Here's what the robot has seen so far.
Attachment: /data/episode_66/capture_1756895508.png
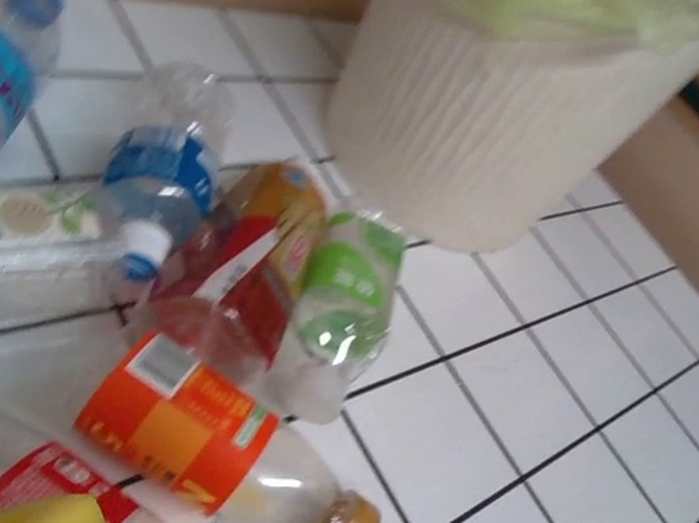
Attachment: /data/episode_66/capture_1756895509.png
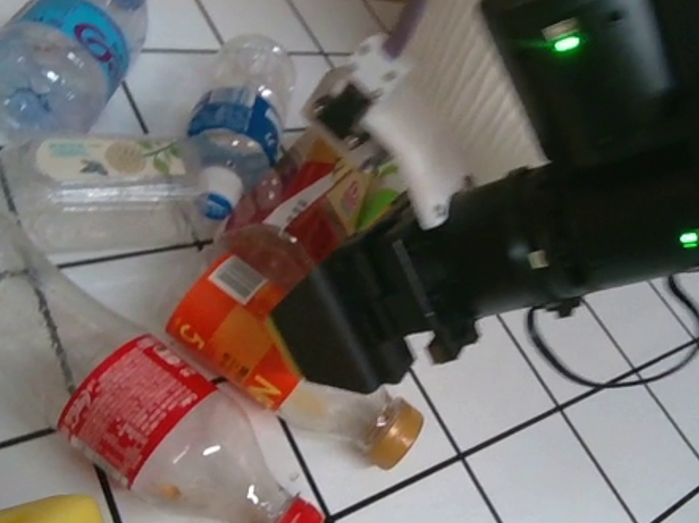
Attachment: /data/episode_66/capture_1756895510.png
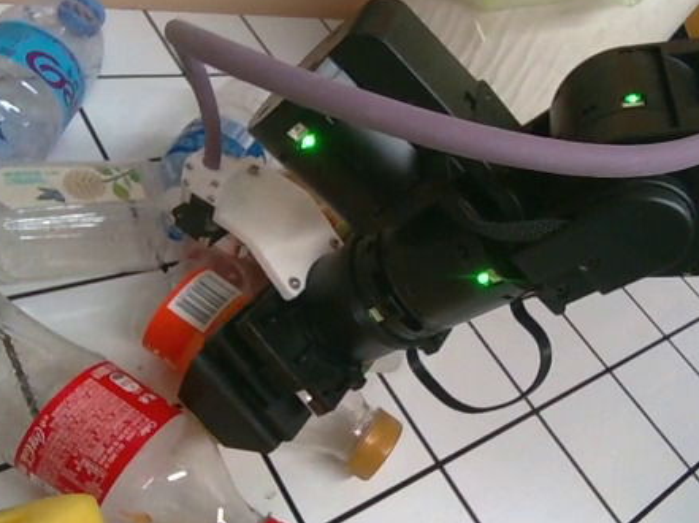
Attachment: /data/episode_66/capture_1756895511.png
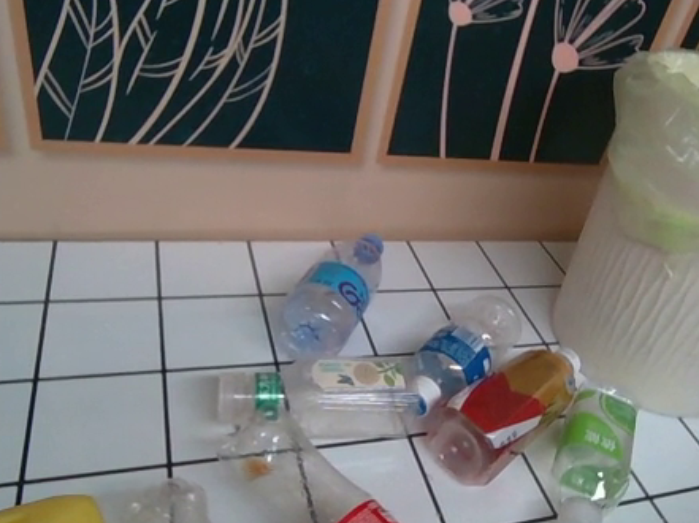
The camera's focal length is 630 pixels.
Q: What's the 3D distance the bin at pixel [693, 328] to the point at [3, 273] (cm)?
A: 65.1 cm
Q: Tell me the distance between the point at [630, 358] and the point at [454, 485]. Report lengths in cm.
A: 22.7 cm
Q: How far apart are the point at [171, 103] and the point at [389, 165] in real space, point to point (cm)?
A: 24.7 cm
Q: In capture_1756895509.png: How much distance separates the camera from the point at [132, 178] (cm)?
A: 37.4 cm
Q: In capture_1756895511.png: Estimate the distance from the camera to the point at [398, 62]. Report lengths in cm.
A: 66.9 cm
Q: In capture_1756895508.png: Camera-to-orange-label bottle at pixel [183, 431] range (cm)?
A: 28.1 cm
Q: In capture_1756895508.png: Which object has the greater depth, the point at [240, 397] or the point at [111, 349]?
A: the point at [111, 349]
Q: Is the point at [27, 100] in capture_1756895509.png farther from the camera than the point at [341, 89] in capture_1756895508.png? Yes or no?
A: no
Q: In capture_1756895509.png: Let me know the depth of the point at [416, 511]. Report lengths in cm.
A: 36.1 cm
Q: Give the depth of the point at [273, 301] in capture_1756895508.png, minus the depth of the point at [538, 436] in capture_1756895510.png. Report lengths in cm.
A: -9.0 cm
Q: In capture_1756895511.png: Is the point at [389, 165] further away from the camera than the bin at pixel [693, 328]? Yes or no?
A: yes
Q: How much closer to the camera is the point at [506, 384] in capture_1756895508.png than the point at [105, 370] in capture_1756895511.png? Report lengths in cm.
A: 9.0 cm
